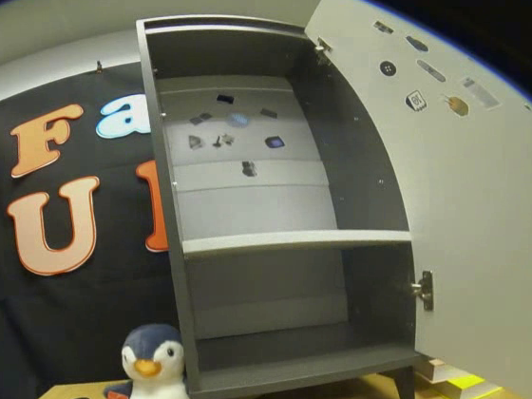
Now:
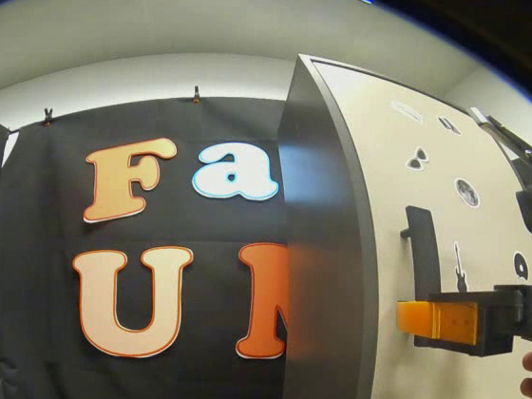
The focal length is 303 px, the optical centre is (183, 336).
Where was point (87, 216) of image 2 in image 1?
[14, 172]
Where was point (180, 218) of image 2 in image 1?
[88, 158]
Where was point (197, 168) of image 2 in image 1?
[99, 120]
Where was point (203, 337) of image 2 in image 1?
[116, 241]
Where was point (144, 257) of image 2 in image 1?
[61, 191]
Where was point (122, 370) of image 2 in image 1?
[56, 288]
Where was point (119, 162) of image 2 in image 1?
[37, 129]
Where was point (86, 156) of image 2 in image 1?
[11, 130]
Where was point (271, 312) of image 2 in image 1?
hidden
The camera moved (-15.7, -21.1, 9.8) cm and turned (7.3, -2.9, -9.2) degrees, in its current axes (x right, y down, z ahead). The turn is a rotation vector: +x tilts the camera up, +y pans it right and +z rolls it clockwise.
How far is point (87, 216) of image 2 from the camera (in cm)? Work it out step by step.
Same point in image 1: (14, 172)
Lens distortion: too large to triangulate
Depth by eye ≈ 77.7 cm
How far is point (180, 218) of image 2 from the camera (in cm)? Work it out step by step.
Same point in image 1: (88, 158)
Lens distortion: too large to triangulate
Depth by eye ≈ 76.4 cm
